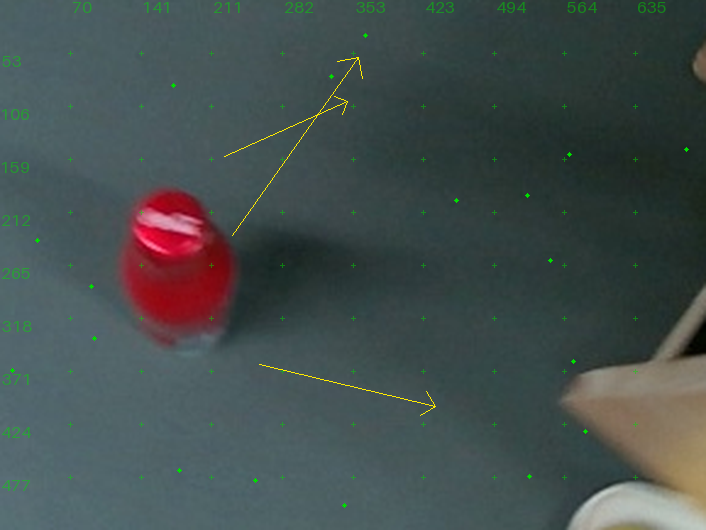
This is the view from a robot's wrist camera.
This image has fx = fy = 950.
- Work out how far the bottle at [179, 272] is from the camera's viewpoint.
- 378 mm
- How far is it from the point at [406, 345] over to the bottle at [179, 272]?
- 203 mm
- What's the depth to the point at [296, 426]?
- 532 mm
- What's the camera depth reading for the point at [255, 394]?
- 533 mm
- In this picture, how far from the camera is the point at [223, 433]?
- 526 mm
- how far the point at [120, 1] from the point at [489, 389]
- 327 mm
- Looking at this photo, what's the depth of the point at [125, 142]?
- 556 mm
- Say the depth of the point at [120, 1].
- 577 mm
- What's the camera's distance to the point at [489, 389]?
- 549 mm
